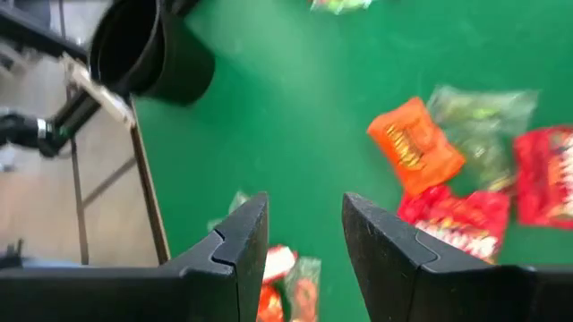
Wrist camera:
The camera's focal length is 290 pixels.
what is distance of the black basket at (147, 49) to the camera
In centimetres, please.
33.7 cm.
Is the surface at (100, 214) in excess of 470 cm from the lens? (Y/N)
N.
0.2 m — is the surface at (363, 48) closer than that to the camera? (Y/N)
N.
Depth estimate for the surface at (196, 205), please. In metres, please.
0.402 m.
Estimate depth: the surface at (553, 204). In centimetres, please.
21.2 cm.
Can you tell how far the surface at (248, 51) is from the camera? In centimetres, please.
41.3 cm.
